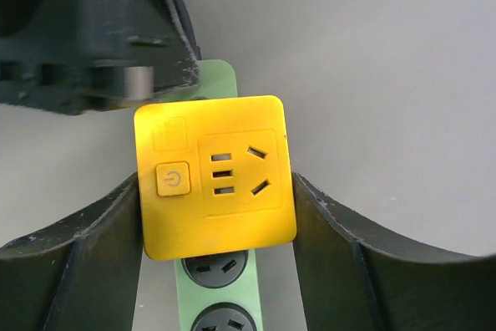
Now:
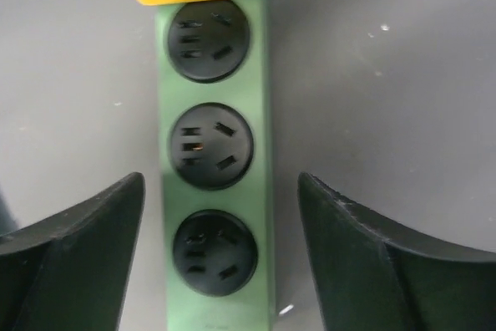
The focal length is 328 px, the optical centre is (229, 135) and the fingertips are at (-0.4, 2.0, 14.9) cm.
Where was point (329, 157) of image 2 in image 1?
out of view
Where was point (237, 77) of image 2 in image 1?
[240, 283]
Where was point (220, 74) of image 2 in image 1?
[228, 282]
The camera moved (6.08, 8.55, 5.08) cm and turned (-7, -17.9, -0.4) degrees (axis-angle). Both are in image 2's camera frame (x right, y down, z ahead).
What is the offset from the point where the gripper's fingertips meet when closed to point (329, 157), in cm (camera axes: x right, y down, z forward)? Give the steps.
In image 1: out of view, so can't triangulate
Estimated depth: about 15.7 cm
Right of the camera = (x - centre x) * depth / focal length = (329 - 229) * 15.7 / 328 = 4.8 cm
Down from the camera = (y - centre y) * depth / focal length = (157 - 135) * 15.7 / 328 = 1.1 cm
From the fingertips = (right, down, depth) - fingertips = (4.8, 1.1, 15.7) - (-0.4, 2.0, 14.9) = (5.2, -0.9, 0.8) cm
If I closed now, would that point be between the fingertips? no
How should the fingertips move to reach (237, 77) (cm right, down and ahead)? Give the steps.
In image 1: (240, 283)
Lens distortion: small
With the camera's turn undone = (240, 283) rotated by (7, 17.9, 0.4) degrees = (343, 244)
Disparity in y = 244 - 77 = 167 px
Pixels from centre = 244 - 135 = 109 px
Depth = (focal length * move down - pixels from centre * move ahead) / disparity = (328 * 8.55 - 109 * 5.08) / 167 = (2804.4 - 553.72) / 167 = 2250.68 / 167 = 13.5 cm
Right of the camera = (x - centre x) * depth / focal length = (237 - 229) * 13.5 / 328 = 0.3 cm
Down from the camera = (y - centre y) * depth / focal length = (77 - 135) * 13.5 / 328 = -2.4 cm
From the fingertips = (right, down, depth) - fingertips = (0.3, -2.4, 13.5) - (-0.4, 2.0, 14.9) = (0.7, -4.4, -1.4) cm
If I closed now, would that point be between the fingertips? no
